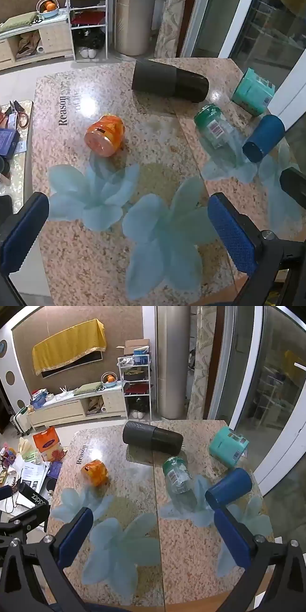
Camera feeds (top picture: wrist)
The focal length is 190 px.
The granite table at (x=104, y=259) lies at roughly 272mm from the camera.
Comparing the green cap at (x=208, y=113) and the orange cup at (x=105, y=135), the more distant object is the green cap.
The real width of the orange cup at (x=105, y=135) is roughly 78mm.
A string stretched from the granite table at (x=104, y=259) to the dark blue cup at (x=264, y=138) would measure 402mm.
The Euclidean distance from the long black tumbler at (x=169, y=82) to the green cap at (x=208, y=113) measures 108mm.
